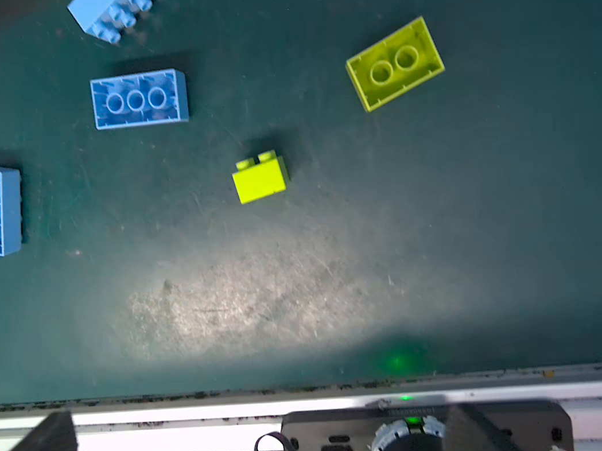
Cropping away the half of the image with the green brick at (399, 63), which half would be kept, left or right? left
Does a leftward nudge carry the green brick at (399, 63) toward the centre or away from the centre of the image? toward the centre
